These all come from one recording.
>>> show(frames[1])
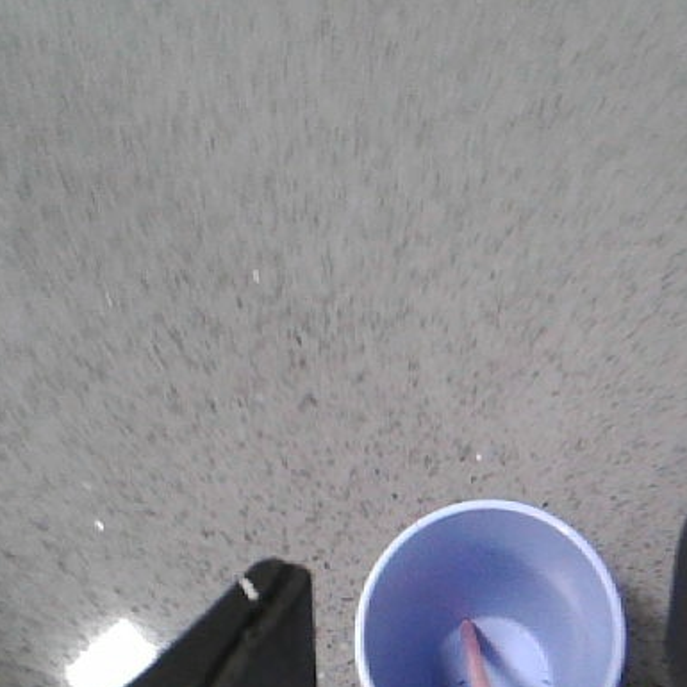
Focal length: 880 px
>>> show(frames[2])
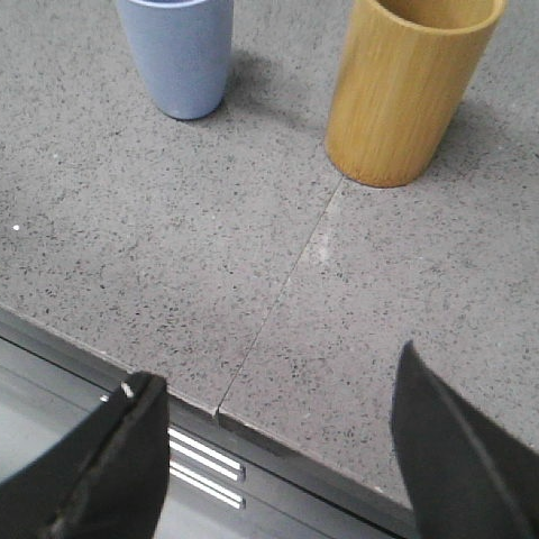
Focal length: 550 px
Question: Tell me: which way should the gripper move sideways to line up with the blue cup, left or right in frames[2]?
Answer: left

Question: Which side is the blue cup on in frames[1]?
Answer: right

